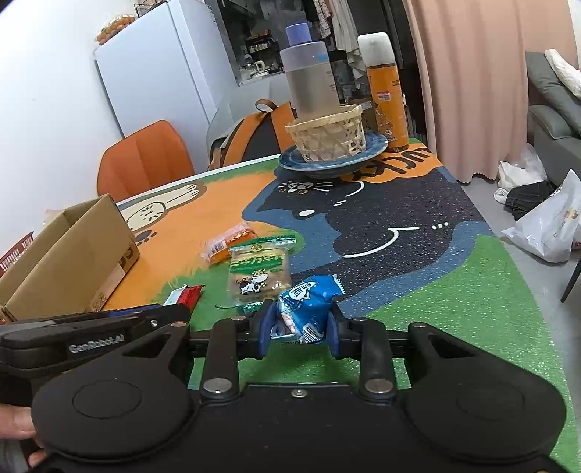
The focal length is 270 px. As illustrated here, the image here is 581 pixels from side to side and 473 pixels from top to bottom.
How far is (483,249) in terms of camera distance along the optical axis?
188mm

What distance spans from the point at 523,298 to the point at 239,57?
2839mm

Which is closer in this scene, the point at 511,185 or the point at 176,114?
the point at 176,114

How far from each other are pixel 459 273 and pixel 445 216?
8.0cm

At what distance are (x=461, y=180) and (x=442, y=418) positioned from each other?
185.2 centimetres

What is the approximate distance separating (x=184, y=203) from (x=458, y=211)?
421 millimetres

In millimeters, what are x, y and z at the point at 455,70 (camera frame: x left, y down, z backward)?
(-901, -921, -1110)

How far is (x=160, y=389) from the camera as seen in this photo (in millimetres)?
51

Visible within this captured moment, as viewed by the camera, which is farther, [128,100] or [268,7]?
[268,7]

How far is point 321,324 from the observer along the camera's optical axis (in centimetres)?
12.6

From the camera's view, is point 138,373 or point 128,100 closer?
point 138,373

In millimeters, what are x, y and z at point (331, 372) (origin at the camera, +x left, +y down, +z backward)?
(-24, 82, -150)

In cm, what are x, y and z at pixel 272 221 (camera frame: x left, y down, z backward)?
(2.1, -1.8, -31.9)

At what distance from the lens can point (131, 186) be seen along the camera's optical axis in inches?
42.81

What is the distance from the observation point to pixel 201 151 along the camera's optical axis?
3.809ft

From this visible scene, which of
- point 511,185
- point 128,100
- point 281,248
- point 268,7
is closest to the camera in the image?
point 281,248

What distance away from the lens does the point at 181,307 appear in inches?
7.49

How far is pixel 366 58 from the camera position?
0.317 metres

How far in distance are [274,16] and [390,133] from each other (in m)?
3.267

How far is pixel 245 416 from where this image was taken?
1.86 inches

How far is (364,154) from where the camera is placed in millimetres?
334

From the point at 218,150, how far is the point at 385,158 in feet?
1.950

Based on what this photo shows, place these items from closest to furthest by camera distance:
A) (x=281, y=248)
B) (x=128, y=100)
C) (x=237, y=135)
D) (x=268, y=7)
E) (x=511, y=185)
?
1. (x=281, y=248)
2. (x=237, y=135)
3. (x=128, y=100)
4. (x=511, y=185)
5. (x=268, y=7)
